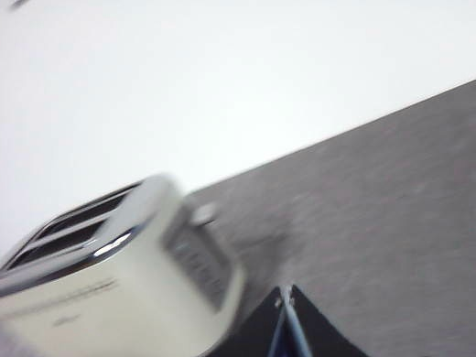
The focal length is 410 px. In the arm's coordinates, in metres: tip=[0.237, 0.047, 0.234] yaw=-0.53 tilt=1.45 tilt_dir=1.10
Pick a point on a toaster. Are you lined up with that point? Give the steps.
Toaster: at (105, 292)
Going straight down, the gripper lands: below the picture
Gap right in the picture ≈ -0.220 m
Gap up in the picture ≈ 0.212 m
Picture right, in the arm's axes = (cos(yaw), sin(yaw)) = (cos(-0.53), sin(-0.53)) = (0.863, -0.506)
Picture up, in the arm's axes = (-sin(yaw), cos(yaw)) = (0.506, 0.863)
Move = gap right × picture right + gap up × picture up = -0.220 × (0.863, -0.506) + 0.212 × (0.506, 0.863) = (-0.083, 0.294) m
New position = tip + move = (0.237, 0.047) + (-0.083, 0.294) = (0.154, 0.341) m
Distance to move = √((-0.083)² + 0.294²) = 0.305 m
Lined up (within 0.02 m)? 0.305 ≥ 0.02, so no
